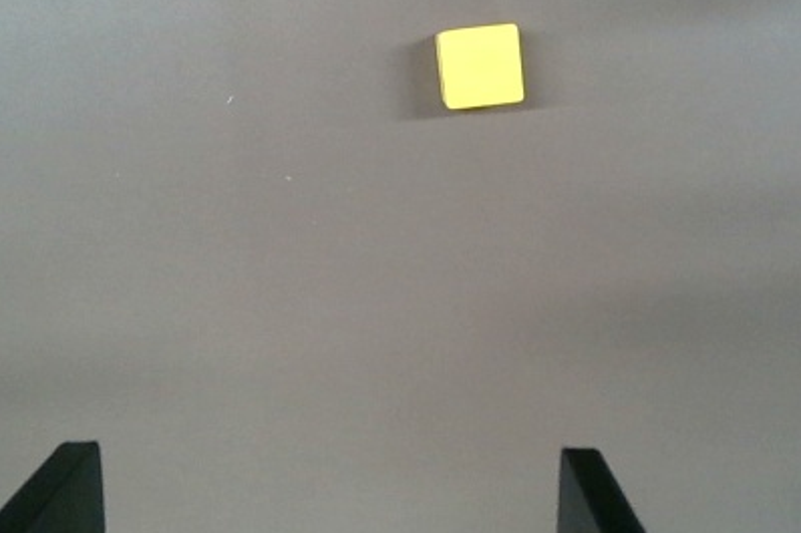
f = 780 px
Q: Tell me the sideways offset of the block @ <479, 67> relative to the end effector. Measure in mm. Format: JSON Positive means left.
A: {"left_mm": -71}
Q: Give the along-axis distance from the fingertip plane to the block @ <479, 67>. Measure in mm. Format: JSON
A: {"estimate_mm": 339}
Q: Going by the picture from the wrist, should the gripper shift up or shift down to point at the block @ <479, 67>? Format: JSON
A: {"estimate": "up"}
